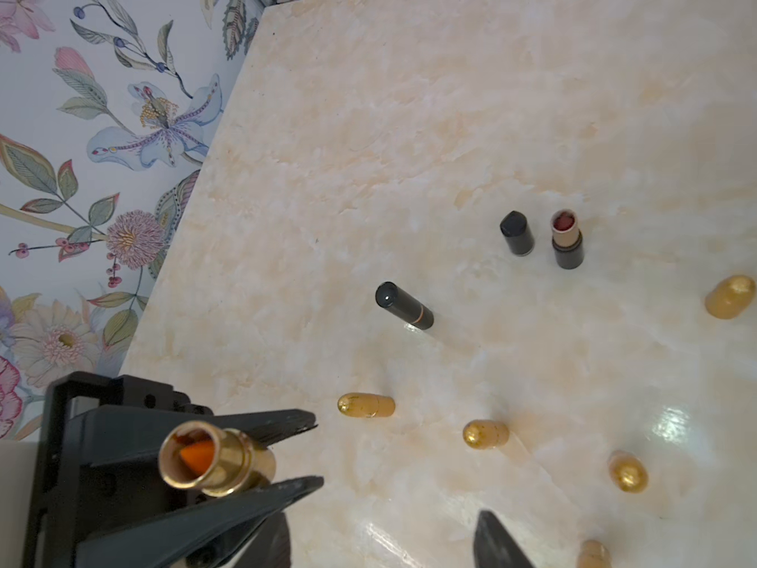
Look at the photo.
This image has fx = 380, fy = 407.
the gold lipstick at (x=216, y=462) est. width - 0.022 meters
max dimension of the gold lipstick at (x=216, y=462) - 0.038 meters
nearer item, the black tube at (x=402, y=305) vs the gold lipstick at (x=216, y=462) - the gold lipstick
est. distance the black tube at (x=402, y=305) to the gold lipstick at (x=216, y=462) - 0.194 meters
